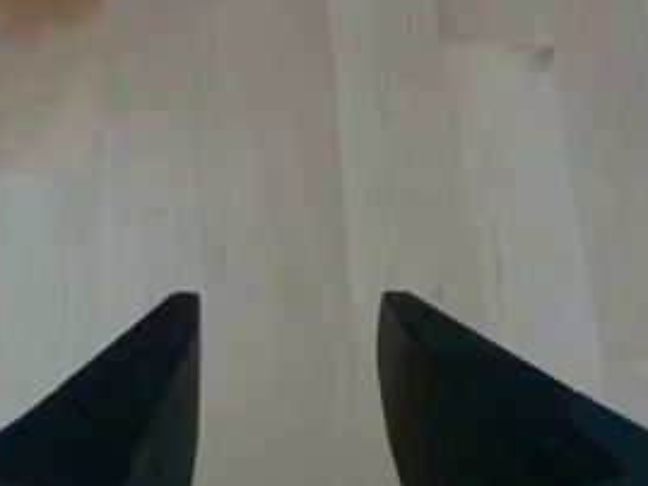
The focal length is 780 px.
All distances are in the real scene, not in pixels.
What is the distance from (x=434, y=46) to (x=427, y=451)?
0.858ft

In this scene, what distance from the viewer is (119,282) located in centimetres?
27.7

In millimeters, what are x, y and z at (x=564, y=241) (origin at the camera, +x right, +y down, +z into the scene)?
(92, -1, 319)

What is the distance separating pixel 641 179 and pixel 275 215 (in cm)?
15.1

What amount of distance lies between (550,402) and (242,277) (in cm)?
21.7

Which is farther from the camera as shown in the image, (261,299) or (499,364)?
(261,299)

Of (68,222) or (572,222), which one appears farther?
(572,222)

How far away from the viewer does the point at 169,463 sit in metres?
0.079

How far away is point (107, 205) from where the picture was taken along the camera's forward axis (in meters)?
0.282

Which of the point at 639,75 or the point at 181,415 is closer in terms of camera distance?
the point at 181,415

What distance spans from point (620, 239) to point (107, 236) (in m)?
0.199

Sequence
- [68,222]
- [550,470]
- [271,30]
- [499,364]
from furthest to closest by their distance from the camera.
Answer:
[271,30] → [68,222] → [499,364] → [550,470]

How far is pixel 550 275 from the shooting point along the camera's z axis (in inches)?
12.38

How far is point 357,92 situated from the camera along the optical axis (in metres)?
0.315

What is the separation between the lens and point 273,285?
0.950 feet

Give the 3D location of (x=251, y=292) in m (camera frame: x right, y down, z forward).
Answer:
(-0.027, 0.018, 0.287)

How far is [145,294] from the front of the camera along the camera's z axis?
278 millimetres

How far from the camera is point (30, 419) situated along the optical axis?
0.218 feet

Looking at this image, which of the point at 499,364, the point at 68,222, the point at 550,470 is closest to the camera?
the point at 550,470

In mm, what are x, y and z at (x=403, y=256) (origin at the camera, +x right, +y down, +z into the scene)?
(29, 5, 303)

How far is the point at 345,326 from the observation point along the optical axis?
0.957ft

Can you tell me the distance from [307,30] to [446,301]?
0.122 metres

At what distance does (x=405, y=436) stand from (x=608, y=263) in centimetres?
24.5
